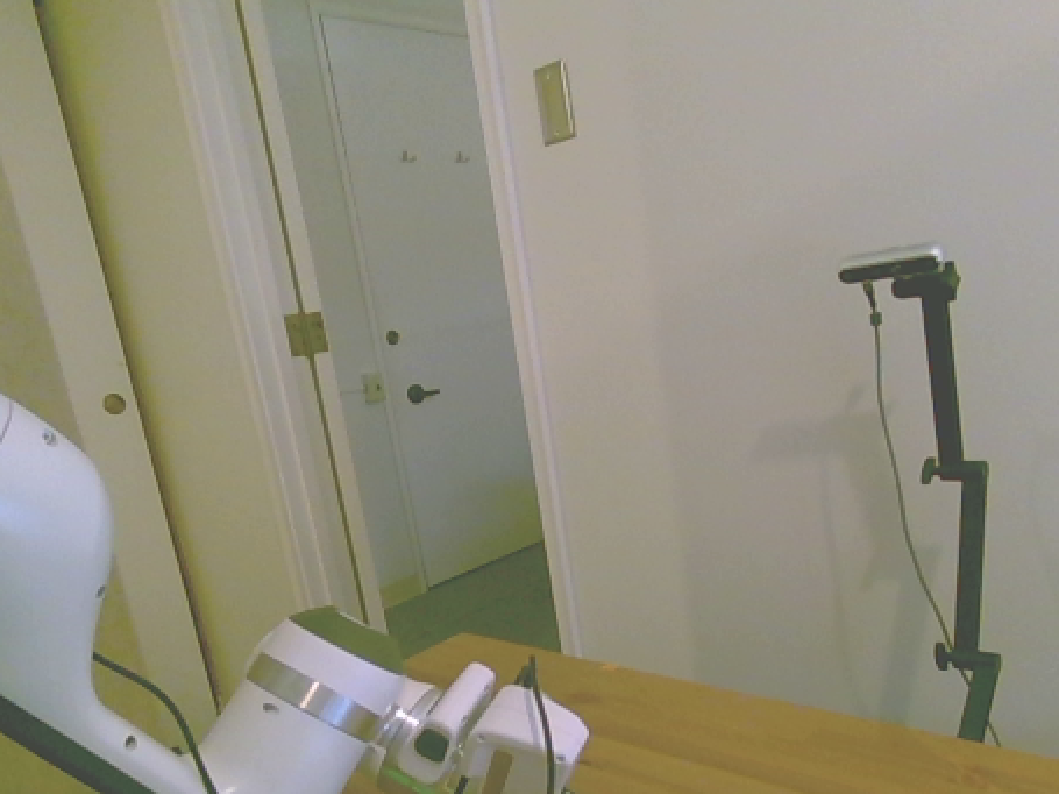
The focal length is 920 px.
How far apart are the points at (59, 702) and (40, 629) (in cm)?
4.5
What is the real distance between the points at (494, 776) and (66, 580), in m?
0.318
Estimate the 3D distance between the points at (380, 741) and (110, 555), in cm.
24.7
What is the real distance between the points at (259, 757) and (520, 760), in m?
0.171
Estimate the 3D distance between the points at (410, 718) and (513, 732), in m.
0.096
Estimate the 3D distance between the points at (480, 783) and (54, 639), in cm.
31.2
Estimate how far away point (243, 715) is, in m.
0.585
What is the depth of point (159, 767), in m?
0.529
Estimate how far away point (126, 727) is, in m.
0.520
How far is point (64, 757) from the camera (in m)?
0.491
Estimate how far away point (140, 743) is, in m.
0.523
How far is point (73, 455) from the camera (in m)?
0.469
